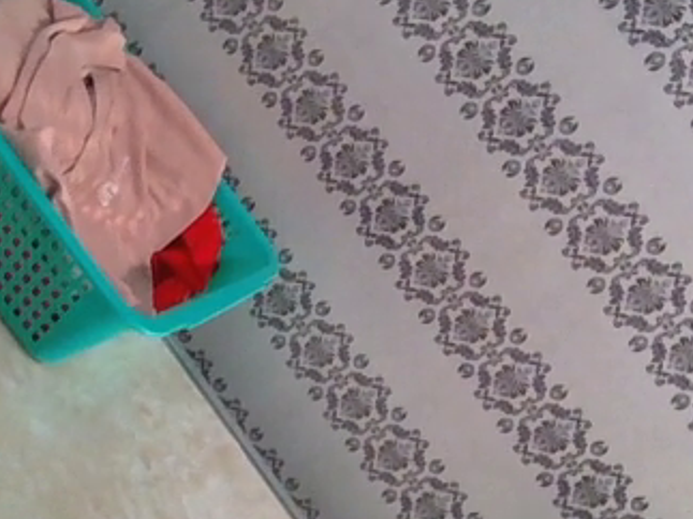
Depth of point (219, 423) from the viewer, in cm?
71.0 cm
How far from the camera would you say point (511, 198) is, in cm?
71.1 cm
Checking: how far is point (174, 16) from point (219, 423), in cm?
37.0 cm
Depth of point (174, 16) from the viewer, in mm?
782 mm
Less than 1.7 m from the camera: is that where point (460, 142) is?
yes
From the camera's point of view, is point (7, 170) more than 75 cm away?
no
